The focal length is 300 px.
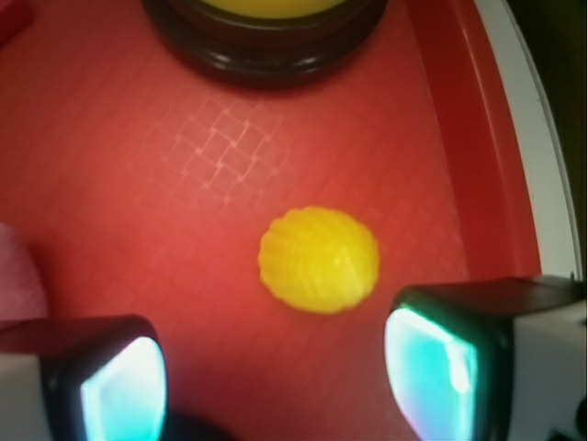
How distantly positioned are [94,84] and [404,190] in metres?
0.12

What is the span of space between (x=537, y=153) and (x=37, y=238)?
19.7 cm

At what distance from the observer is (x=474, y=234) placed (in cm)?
11.2

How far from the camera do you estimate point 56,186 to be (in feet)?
0.33

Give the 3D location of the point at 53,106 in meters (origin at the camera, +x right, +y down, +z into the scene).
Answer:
(-0.081, -0.043, 0.103)

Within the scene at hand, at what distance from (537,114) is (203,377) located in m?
0.17

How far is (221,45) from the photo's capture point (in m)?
0.10

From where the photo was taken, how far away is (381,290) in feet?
0.37

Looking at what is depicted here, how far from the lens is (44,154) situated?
10.1 centimetres

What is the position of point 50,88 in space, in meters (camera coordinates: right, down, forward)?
(-0.084, -0.050, 0.103)

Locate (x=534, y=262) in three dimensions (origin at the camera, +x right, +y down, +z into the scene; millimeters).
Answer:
(89, 13, 99)

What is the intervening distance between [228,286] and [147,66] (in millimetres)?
85

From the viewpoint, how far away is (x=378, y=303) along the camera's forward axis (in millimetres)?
113

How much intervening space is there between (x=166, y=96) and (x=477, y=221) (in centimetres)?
12.4

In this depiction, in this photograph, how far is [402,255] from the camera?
11.5cm

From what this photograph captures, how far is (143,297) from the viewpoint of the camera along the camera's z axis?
0.10 meters

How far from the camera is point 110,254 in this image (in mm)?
103

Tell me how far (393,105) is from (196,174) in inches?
3.18
